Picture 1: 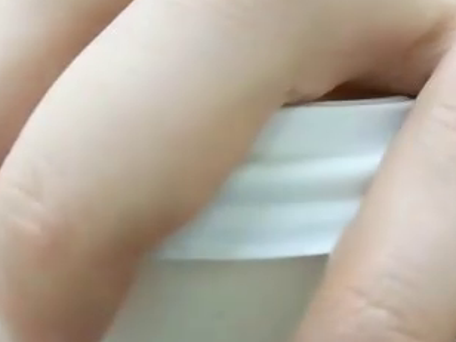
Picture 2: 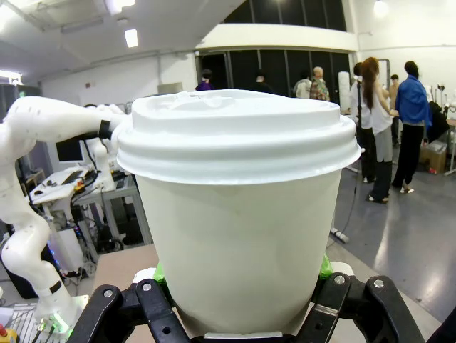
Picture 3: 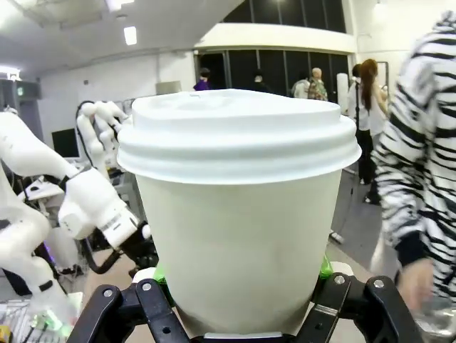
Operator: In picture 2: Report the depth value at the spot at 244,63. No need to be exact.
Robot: 247 in
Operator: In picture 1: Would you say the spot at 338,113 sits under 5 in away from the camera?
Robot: yes
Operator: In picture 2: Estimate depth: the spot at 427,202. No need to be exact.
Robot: 101 in
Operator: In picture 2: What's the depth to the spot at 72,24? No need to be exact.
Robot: 94 in
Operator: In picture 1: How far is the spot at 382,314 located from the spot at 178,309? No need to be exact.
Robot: 1 in
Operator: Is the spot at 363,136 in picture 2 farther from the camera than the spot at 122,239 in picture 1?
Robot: yes
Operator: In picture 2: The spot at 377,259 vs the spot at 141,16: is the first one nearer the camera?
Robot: yes
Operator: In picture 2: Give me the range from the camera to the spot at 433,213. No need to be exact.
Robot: 91 in
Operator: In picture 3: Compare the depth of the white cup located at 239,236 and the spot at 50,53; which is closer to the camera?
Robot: the white cup located at 239,236
